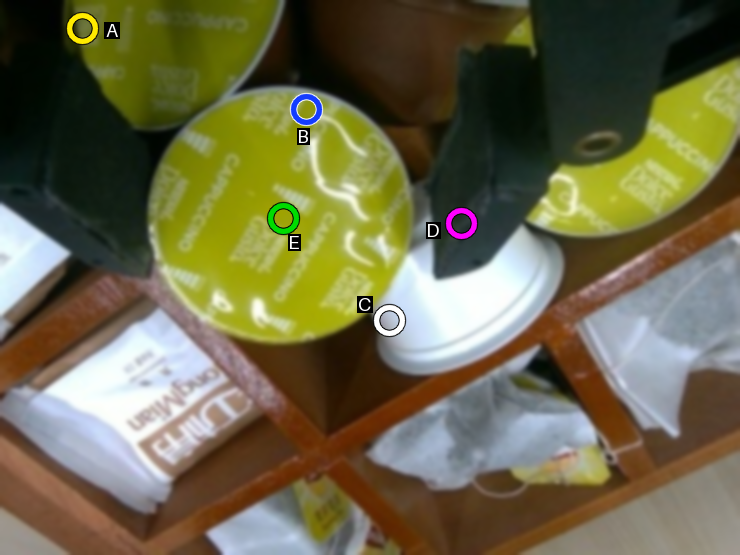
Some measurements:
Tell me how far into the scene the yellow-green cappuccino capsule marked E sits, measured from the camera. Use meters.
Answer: 0.099
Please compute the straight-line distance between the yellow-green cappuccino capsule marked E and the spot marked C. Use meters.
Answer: 0.037
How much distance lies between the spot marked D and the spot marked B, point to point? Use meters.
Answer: 0.037
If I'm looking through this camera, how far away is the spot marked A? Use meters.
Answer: 0.095
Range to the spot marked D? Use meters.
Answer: 0.079
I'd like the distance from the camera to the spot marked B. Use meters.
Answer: 0.093
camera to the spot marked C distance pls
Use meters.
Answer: 0.120
